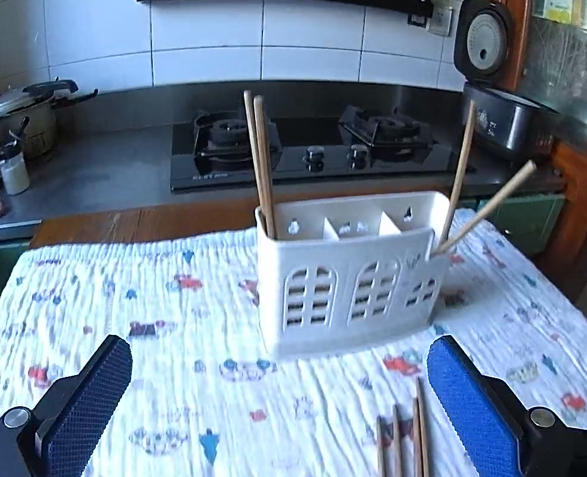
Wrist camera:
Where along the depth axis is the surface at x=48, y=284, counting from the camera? Maybe 418 mm.
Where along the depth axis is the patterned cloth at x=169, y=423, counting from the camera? Maybe 285 mm.
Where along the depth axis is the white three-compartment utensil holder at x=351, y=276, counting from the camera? Maybe 314 mm.
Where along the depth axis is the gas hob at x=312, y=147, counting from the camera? Maybe 823 mm.
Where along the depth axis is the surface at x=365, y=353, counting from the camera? Maybe 372 mm.
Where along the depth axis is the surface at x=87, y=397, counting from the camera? Maybe 77 mm.
